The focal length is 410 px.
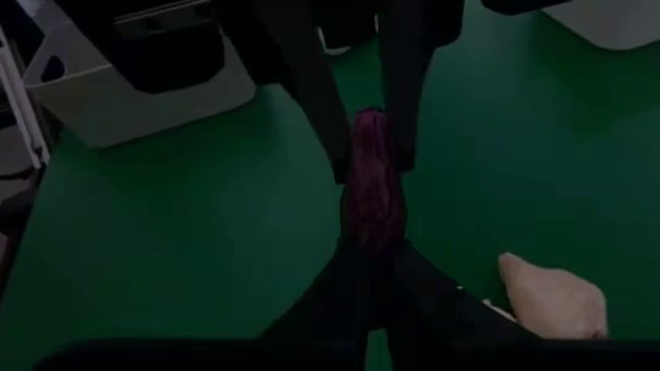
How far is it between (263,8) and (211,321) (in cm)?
20.5

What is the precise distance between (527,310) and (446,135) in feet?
0.536

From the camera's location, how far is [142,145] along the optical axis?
0.398 m

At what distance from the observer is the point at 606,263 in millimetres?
230

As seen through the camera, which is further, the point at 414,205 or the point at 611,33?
the point at 611,33

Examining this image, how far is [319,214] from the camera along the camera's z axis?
298 millimetres

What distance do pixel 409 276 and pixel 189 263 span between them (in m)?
0.245

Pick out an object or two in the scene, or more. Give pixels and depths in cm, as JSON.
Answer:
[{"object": "eggplant", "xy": [371, 195], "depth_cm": 9.8}]

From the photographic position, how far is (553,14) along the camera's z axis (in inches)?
15.39

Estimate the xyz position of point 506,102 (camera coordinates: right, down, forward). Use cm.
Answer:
(14.5, -6.8, 33.3)

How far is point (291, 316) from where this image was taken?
0.214ft

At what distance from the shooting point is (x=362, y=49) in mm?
429

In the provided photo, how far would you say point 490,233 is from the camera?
258 millimetres

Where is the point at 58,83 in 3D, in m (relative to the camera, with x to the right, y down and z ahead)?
(-0.225, -0.084, 0.341)

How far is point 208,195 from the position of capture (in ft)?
1.099

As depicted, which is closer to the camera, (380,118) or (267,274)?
(380,118)

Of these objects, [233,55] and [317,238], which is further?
[233,55]

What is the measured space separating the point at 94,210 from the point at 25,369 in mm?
130
